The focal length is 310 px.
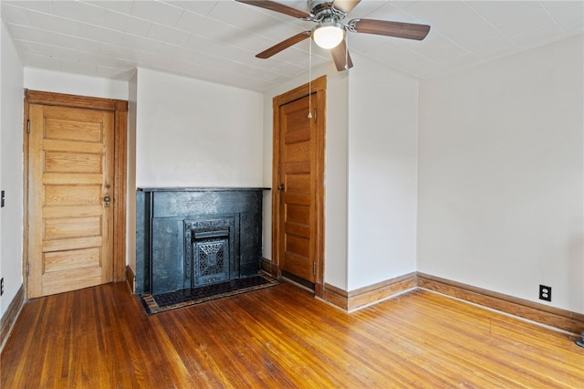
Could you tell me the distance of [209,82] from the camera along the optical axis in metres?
3.63

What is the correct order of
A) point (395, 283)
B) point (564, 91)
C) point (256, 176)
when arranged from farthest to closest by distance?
point (256, 176)
point (395, 283)
point (564, 91)

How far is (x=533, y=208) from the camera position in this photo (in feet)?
8.68

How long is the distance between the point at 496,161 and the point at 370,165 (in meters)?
1.14

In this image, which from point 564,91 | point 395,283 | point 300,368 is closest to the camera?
point 300,368

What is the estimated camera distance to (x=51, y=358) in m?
2.02

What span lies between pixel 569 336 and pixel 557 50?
7.38 feet

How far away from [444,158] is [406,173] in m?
0.41

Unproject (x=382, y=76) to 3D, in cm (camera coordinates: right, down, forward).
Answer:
(92, -119, 312)

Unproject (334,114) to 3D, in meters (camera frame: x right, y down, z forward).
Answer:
(0.41, -0.77, 3.00)

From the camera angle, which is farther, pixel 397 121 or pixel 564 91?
pixel 397 121

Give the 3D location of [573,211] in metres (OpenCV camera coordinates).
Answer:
(2.22, 0.13, 2.44)

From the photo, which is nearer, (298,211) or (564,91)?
(564,91)

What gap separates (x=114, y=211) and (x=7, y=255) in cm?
112

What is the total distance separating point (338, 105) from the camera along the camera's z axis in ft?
9.69

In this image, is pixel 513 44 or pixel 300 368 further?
pixel 513 44

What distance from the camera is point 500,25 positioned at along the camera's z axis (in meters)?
2.27

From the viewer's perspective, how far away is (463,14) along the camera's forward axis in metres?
2.13

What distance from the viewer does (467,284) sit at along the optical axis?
3084 millimetres

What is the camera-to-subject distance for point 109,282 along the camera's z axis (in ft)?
11.5

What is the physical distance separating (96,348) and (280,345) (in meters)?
1.28

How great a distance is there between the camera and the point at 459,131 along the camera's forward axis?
3150mm

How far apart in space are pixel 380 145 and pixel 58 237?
3475mm
